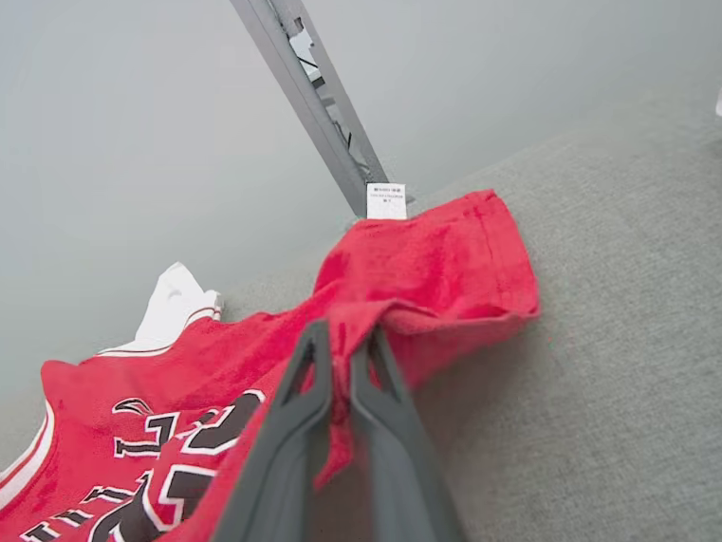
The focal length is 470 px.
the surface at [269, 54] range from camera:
21.9 inches
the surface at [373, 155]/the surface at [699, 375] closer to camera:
the surface at [699, 375]
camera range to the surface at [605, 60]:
22.4 inches
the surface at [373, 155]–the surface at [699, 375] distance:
20.7 inches
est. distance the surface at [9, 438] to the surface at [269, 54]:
19.4 inches
